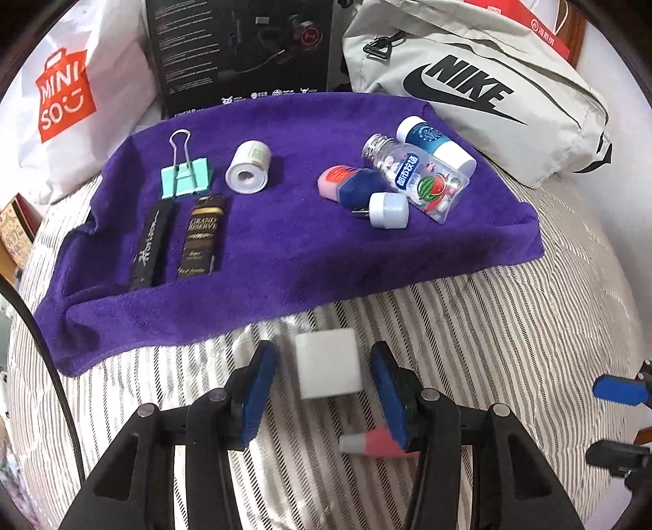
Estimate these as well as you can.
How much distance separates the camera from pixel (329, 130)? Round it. 0.22 metres.
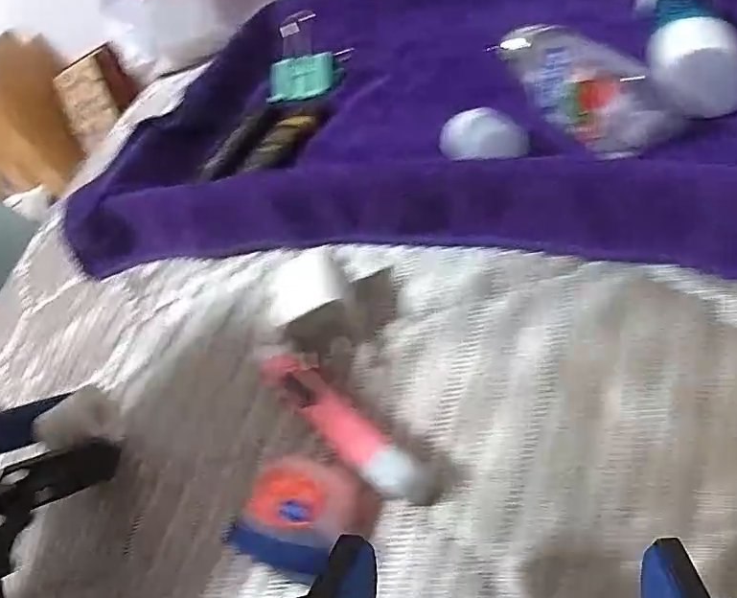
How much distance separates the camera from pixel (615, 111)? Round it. 0.19 metres.
